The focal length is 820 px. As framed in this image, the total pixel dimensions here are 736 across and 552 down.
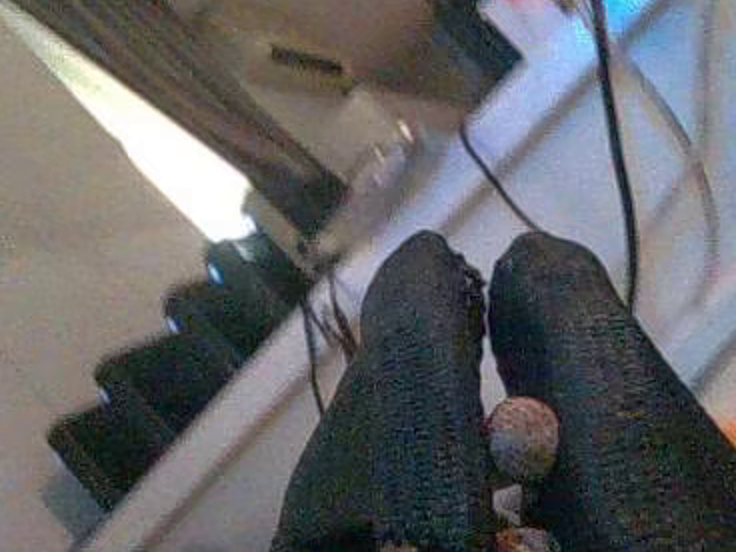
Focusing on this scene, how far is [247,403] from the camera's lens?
65.4cm

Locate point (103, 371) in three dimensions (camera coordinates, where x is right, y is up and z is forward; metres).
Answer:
(-0.233, -0.084, 0.740)

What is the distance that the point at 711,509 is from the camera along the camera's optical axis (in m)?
0.06

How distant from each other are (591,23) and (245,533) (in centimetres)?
48.9

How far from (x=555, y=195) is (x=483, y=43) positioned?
0.14 m

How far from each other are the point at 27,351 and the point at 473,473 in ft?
3.15

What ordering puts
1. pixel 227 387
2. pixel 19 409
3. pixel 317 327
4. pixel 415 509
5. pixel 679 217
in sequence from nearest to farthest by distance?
pixel 415 509 → pixel 679 217 → pixel 317 327 → pixel 227 387 → pixel 19 409

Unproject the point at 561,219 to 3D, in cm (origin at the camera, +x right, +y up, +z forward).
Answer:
(13.4, 3.9, 54.9)

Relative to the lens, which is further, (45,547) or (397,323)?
(45,547)

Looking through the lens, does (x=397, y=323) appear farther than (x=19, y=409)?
No

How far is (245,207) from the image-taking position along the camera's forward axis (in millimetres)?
682

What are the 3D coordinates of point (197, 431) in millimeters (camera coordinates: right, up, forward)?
(-136, -125, 674)

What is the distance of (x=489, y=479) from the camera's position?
6.4cm

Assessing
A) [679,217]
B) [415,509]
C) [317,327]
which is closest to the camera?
[415,509]

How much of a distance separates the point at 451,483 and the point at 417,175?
0.50 metres

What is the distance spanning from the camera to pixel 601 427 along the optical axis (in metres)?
0.07

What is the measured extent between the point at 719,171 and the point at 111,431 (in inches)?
23.10

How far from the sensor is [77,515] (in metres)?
0.83

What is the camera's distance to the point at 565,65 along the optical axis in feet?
1.70

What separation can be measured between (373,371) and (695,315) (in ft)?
1.69

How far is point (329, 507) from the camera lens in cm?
6.5

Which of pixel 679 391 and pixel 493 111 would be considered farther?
pixel 493 111

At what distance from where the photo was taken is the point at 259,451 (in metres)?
0.68
